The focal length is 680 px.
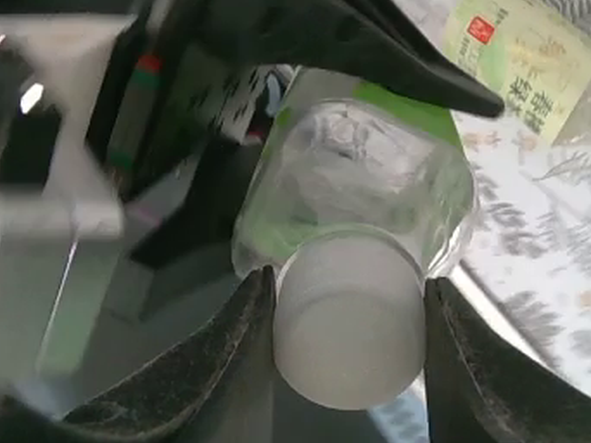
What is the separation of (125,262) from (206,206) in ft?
0.115

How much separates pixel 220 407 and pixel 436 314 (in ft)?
0.174

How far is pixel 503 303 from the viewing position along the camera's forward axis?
1.464ft

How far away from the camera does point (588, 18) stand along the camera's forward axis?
41.2 cm

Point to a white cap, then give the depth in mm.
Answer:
(351, 336), 136 mm

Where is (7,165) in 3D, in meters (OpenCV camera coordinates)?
(-0.047, -0.009, 0.116)

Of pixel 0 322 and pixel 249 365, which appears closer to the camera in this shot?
pixel 249 365

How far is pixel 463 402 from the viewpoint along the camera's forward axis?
3.57 inches

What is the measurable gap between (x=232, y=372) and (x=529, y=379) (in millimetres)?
38

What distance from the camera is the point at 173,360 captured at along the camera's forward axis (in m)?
0.096

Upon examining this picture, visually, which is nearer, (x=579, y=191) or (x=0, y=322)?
(x=0, y=322)

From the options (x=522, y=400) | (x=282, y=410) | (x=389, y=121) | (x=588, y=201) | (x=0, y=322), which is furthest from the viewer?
(x=282, y=410)

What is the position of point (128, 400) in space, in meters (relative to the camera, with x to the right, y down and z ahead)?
(-0.019, 0.020, 0.080)

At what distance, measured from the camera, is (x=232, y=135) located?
0.733ft

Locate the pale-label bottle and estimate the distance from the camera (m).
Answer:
(533, 71), 0.381 m

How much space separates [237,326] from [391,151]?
0.085 metres

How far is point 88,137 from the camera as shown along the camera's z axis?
0.165 m

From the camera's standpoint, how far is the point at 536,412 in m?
0.072

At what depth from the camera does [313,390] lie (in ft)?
0.460
